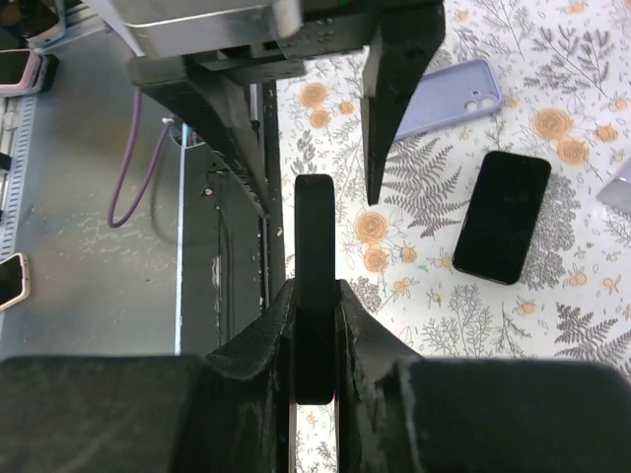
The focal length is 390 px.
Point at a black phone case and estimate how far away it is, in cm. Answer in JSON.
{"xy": [315, 228], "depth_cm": 11.4}
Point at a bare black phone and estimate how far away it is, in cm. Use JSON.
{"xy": [503, 230], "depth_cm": 42.0}
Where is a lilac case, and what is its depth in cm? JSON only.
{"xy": [444, 99], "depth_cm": 48.5}
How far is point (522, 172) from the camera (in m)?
0.427
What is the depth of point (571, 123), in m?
0.433
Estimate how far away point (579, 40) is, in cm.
45.3
